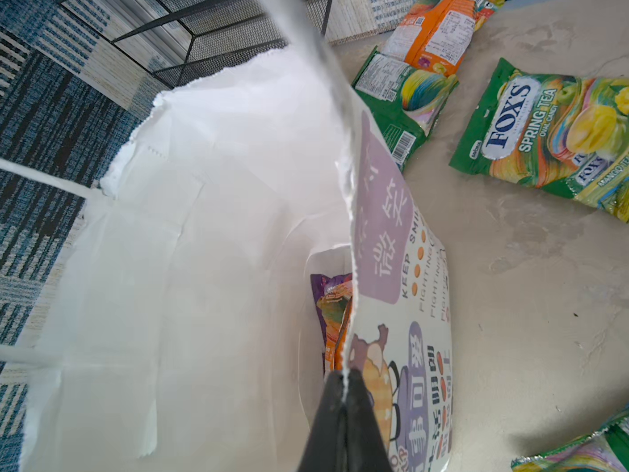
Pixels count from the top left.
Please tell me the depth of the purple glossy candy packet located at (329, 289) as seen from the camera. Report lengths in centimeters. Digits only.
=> 31.8
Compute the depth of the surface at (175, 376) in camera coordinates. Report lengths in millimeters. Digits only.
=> 188
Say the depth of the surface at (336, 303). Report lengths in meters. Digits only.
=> 0.309
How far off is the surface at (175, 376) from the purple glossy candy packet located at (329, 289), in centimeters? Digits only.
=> 16.3
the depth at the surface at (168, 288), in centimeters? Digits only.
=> 19.2
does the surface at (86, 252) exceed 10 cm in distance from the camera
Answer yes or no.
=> Yes.
